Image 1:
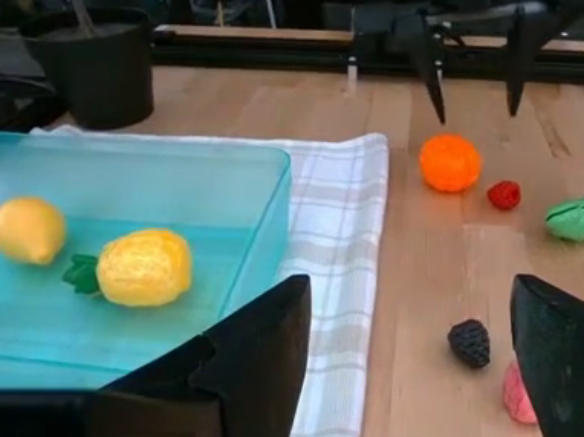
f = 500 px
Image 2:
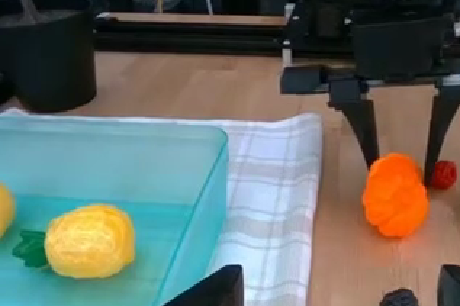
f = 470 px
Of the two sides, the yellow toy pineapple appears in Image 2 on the left.
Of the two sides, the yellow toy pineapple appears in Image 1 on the left.
